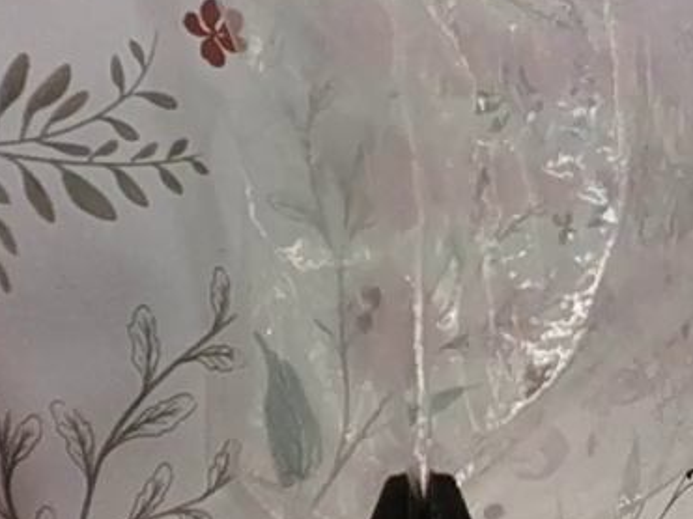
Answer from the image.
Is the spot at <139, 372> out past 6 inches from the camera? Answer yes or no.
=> No.
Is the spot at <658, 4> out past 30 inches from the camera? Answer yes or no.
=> No.
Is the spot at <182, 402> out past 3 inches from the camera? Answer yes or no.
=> Yes.
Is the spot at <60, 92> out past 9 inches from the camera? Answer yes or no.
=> No.
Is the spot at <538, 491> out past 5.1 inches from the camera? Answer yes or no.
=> Yes.
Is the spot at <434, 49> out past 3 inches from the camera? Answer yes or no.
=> Yes.
